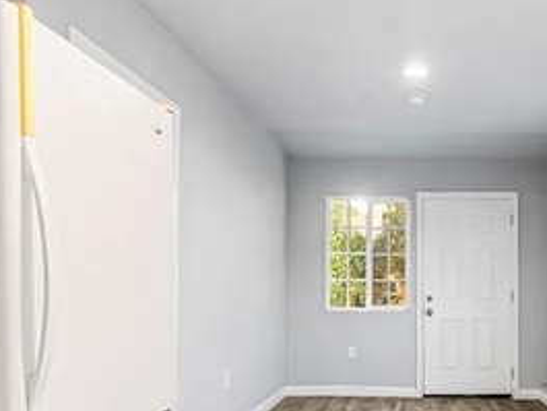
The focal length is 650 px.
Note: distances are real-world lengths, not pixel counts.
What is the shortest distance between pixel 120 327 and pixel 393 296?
16.1 feet

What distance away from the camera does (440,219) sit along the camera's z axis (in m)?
6.34

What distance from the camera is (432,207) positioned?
636 cm

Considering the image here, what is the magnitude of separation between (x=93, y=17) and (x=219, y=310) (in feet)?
6.94

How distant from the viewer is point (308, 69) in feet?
13.4

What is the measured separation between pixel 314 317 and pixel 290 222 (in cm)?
99

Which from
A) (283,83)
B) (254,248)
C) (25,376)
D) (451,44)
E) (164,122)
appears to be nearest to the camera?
(25,376)

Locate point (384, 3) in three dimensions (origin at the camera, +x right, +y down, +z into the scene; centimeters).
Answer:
(52, -92, 306)

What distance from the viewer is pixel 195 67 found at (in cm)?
410

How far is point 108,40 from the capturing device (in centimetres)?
310

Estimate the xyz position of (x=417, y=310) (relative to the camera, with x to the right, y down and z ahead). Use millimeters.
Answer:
(1444, 1049, 6302)

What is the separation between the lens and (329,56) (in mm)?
3833

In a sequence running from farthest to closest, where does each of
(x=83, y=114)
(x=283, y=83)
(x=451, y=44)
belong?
(x=283, y=83) > (x=451, y=44) > (x=83, y=114)

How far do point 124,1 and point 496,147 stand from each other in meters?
3.75

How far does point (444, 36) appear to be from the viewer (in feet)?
11.1

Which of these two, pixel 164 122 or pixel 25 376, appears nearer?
pixel 25 376

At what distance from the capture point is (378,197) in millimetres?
6530

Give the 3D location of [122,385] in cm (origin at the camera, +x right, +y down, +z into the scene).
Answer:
(-39, 49, 182)

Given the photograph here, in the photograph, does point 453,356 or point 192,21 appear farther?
point 453,356

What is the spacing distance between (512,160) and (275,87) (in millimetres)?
2905

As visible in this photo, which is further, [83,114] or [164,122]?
[164,122]

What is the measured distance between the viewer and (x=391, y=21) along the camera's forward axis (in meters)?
3.26

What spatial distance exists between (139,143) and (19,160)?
0.54 metres
